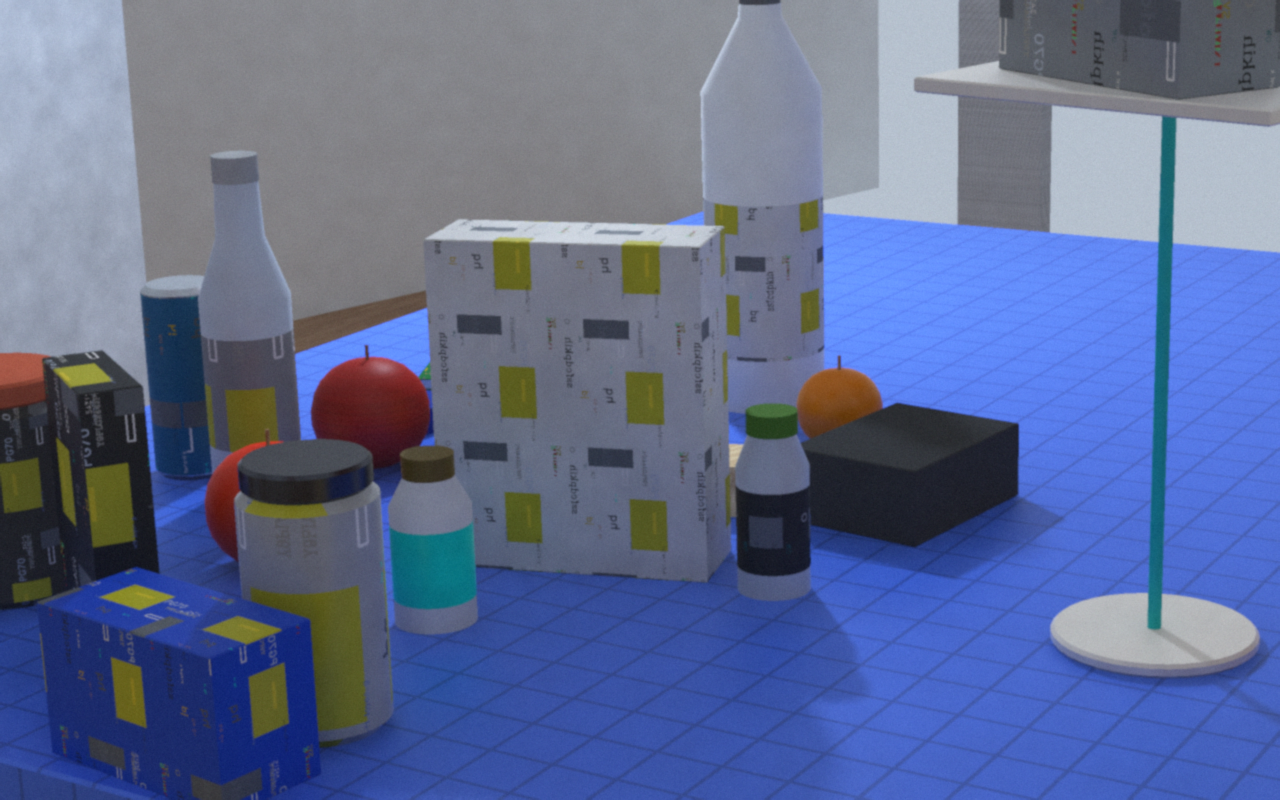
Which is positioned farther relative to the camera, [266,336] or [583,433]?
[266,336]

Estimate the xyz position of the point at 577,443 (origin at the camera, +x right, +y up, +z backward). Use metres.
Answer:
(-0.037, -0.026, -1.399)

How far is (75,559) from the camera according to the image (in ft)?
4.27

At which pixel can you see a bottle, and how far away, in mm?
[432,545], 1320 mm

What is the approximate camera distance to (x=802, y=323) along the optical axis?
1.74 meters

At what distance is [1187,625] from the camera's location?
1.29 metres

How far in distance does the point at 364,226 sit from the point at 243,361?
4274 mm

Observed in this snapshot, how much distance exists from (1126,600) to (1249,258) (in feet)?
3.13

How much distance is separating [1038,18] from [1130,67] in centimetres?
7.5

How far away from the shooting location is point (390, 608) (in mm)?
1376

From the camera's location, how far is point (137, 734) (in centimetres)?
113.9

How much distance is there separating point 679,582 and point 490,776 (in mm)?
283

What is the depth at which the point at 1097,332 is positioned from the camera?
195.3cm

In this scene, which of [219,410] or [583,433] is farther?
[219,410]

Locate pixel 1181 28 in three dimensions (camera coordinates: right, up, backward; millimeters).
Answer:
(253, 174, -1113)

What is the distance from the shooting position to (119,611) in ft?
3.77

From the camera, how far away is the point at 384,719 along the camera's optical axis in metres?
1.20

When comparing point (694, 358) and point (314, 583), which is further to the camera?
point (694, 358)
